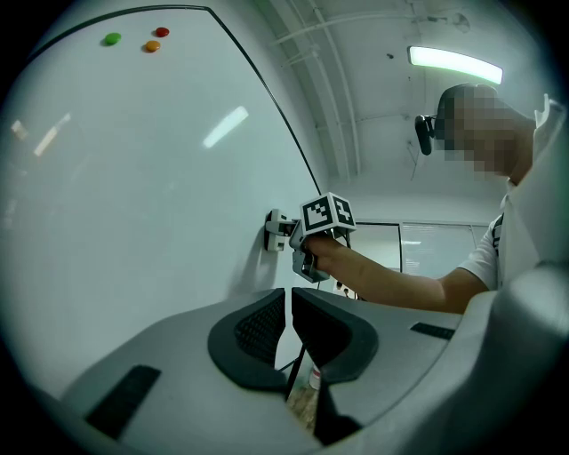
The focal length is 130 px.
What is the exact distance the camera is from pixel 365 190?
2.355 metres

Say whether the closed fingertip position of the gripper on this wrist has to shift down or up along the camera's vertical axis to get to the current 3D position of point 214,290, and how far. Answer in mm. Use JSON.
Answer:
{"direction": "down", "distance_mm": 68}

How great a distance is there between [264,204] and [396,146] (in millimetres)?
2889

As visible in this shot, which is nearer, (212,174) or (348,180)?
(212,174)

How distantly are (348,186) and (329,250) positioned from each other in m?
2.767

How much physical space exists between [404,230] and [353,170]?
156.6 cm

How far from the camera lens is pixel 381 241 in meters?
1.867

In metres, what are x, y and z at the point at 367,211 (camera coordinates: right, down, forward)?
(1.481, -0.282, 2.207)

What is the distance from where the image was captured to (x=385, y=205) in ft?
6.837

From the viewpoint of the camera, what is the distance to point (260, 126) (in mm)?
320

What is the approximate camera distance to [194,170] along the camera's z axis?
0.191m

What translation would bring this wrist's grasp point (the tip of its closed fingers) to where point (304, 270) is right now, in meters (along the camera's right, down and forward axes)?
(0.029, 0.034, 0.147)

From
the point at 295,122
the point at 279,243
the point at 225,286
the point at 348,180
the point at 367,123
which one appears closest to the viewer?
the point at 225,286

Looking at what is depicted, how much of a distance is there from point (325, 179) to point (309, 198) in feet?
7.165

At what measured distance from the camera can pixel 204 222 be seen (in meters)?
0.212

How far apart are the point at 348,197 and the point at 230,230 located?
264.6 cm

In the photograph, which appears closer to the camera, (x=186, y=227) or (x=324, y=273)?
(x=186, y=227)

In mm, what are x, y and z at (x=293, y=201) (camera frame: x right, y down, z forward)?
(29, -92, 482)

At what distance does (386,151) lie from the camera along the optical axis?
6.462 feet

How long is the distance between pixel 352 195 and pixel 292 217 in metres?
2.434

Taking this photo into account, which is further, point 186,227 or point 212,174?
point 212,174

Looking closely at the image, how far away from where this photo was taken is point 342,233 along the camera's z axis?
0.768 ft

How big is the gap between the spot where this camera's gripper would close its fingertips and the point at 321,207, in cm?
15.4

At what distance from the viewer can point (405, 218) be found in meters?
1.841

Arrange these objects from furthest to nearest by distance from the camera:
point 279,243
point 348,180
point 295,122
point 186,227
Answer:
point 348,180 → point 295,122 → point 279,243 → point 186,227

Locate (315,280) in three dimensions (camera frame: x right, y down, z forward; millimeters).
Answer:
(56, 103, 243)

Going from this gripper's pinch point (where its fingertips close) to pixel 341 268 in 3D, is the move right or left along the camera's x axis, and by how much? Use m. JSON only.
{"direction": "right", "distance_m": 0.089}
